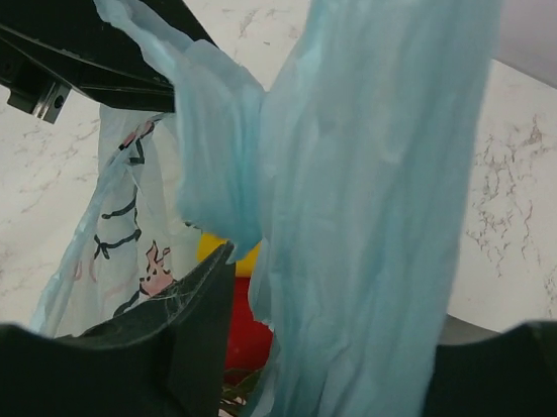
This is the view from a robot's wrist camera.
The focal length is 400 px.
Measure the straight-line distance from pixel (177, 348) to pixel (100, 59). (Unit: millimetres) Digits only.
93
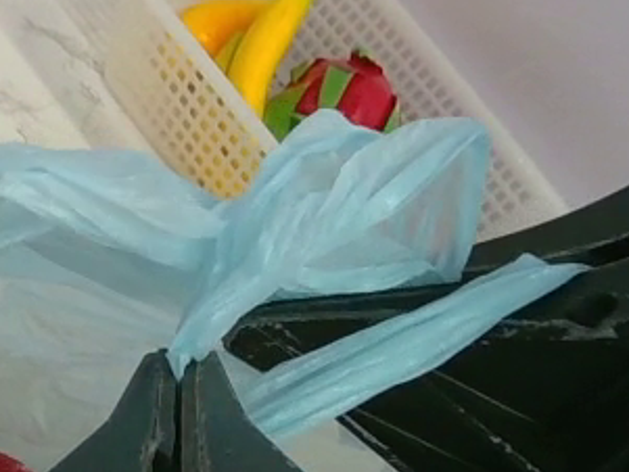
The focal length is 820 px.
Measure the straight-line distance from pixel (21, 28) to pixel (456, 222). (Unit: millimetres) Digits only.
460
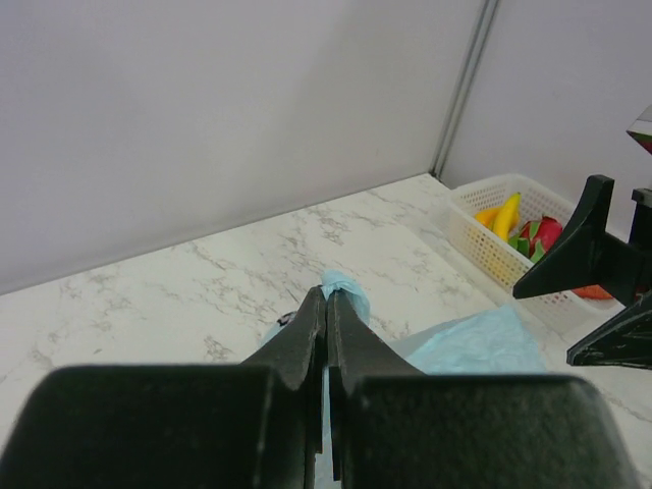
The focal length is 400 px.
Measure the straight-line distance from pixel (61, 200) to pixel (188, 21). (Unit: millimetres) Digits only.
321
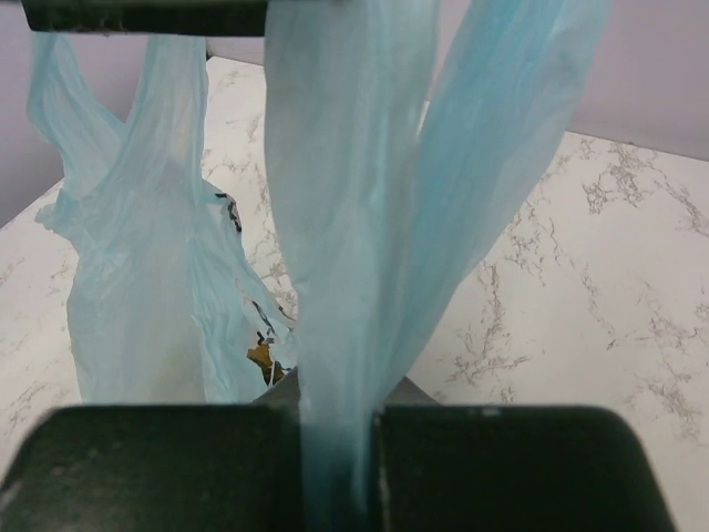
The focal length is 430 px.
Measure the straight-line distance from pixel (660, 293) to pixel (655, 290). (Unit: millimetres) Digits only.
5
